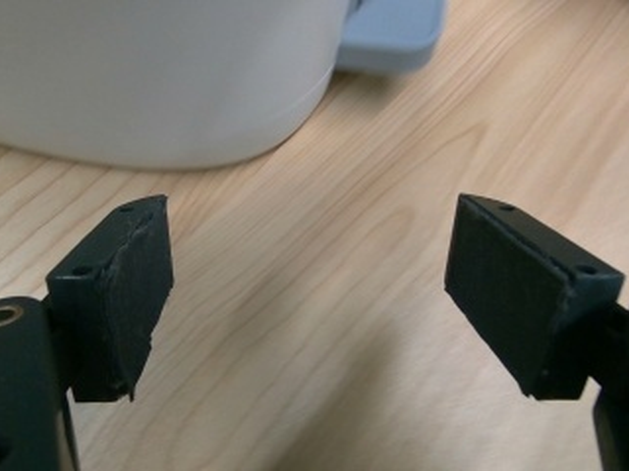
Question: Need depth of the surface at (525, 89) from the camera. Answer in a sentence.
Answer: The camera is separated from the surface at (525, 89) by 17.8 centimeters.

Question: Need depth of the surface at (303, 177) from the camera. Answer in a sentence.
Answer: The camera is separated from the surface at (303, 177) by 14.8 centimeters.

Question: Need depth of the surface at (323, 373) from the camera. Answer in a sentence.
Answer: The camera is separated from the surface at (323, 373) by 12.0 centimeters.

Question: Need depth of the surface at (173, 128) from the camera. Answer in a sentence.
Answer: The camera is separated from the surface at (173, 128) by 12.3 centimeters.

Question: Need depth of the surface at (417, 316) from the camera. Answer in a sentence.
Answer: The camera is separated from the surface at (417, 316) by 13.0 centimeters.

